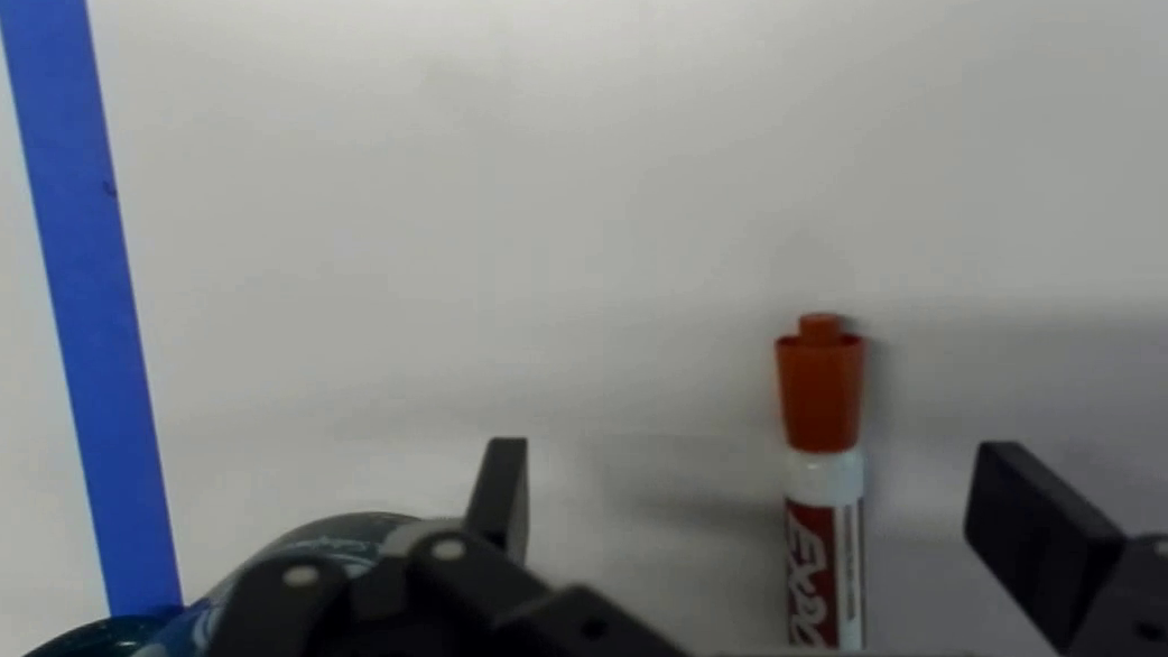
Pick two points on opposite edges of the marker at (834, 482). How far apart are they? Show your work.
Real size: about 1.8 cm
Opposite edges: (784, 482), (864, 482)
Size in the image = 864 - 784 = 80 px
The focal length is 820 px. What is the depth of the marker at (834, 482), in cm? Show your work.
Distance = focal length * real size / size in the image = 820 * 1.8 / 80 = 18.4 cm
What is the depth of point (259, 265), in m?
0.201
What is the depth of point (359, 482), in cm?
21.3
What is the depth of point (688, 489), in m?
0.199
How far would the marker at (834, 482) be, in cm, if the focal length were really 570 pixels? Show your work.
Distance = focal length * real size / size in the image = 570 * 1.8 / 80 = 12.8 cm
